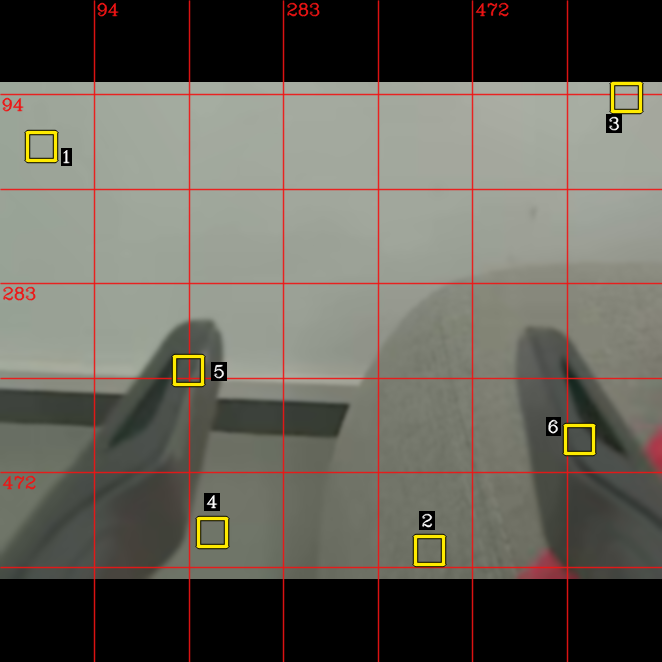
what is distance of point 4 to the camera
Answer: Around 642 millimeters.
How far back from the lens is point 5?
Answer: 97 millimeters, roughly.
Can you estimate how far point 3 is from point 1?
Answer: Straight line: 449 millimeters.
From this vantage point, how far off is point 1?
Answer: It's 580 millimeters away.
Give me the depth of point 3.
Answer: 563 millimeters, roughly.
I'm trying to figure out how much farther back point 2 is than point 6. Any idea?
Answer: 182 millimeters.
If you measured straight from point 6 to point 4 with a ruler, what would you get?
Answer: The distance is about 593 millimeters.
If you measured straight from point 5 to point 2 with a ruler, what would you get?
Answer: They're about 192 millimeters apart.
